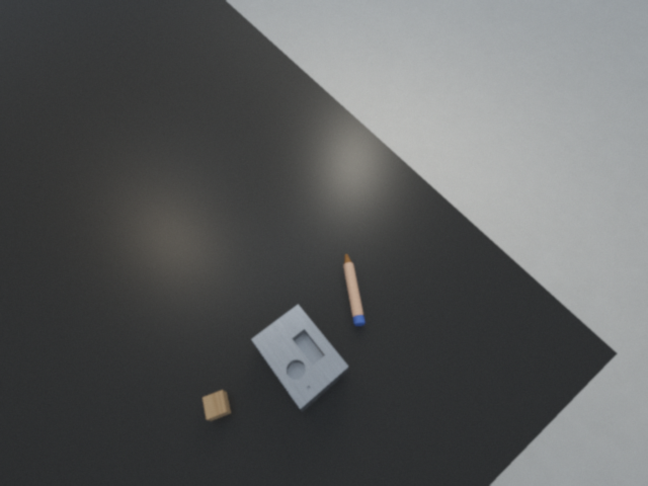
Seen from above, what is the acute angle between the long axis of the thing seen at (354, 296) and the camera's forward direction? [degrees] About 8°
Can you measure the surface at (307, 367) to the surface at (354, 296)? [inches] About 6 inches
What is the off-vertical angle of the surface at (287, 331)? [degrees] About 90°
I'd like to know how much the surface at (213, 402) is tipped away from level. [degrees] About 0°
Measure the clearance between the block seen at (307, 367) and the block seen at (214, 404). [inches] About 3 inches
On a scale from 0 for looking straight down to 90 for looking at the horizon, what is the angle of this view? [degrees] About 31°
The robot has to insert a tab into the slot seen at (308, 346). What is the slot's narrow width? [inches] About 1 inch
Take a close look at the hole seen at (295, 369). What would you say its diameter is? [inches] About 1 inch
